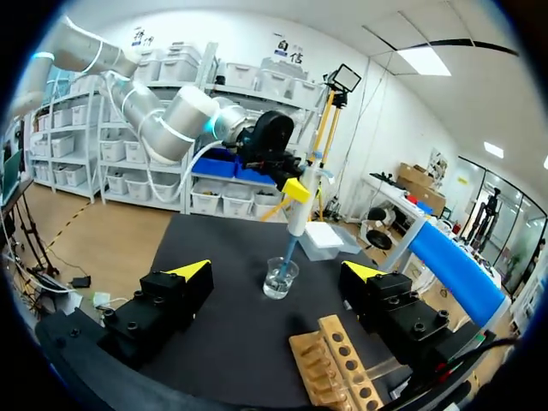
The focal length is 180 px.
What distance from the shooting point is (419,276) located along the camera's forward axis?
5.334ft

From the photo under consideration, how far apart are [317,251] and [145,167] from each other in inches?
71.12

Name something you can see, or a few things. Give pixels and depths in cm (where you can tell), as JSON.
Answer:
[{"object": "pipette", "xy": [299, 203], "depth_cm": 28.9}, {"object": "beaker", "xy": [280, 277]}]

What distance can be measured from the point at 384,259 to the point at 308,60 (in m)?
2.733

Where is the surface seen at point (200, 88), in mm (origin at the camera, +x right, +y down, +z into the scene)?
(-683, -989, 1278)

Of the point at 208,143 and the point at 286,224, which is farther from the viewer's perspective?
the point at 208,143

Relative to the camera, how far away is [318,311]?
1.165 ft

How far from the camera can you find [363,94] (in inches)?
82.71

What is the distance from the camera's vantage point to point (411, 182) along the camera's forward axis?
2.589 meters

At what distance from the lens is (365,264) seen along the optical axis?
1.805ft

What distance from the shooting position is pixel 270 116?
27.7 centimetres

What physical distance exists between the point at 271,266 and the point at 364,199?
9.396 feet

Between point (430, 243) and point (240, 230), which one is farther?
point (240, 230)

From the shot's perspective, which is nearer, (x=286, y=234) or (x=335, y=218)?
(x=286, y=234)

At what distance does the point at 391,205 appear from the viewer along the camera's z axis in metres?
2.886

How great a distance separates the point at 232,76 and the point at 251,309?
5.481ft

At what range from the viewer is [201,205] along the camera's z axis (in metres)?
1.702

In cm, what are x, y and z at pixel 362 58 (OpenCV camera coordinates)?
(125.8, -209.5, 183.9)
